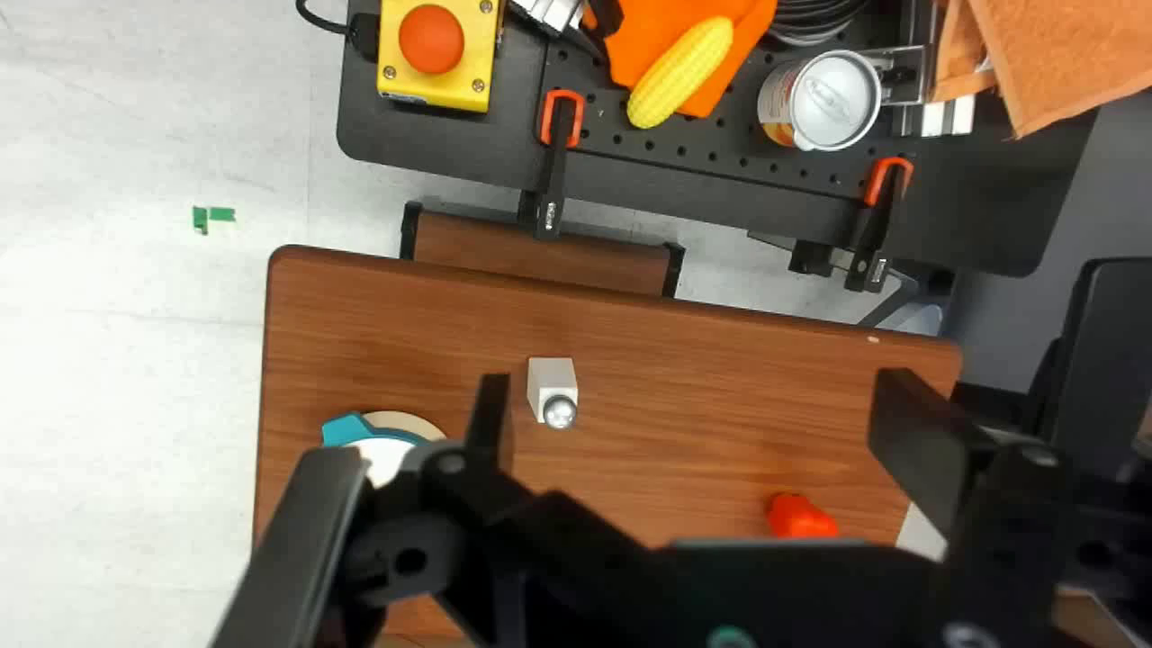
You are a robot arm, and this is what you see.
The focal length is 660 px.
**With col = 1 - int(2 * x / width), which index would the can at pixel <824, 98> get, column 1 or column 0?**
Column 0

**If a crop mistakenly cut the part of the bowl at pixel <383, 437> out of the photo, which half was removed, right or left?**
Left

**Seen from the camera, in which direction would pushing the bottle at pixel <549, 389> sideways first bring it nearer to the can at pixel <824, 98>: left or right?**
Right

